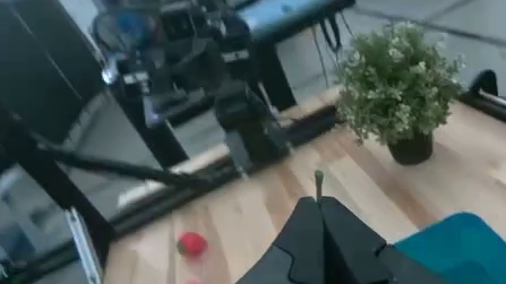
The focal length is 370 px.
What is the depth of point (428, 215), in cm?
49.9
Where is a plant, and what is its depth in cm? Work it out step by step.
Position in the image: (400, 85)
Edge pixels: (341, 83), (457, 83)
Apparent size = 457 - 341 = 116 px
Actual size ~ 15.3 cm
Depth = focal length * actual size / apparent size = 370 * 15.3 / 116 = 48.8 cm
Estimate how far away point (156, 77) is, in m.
0.500
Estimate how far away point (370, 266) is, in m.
0.065
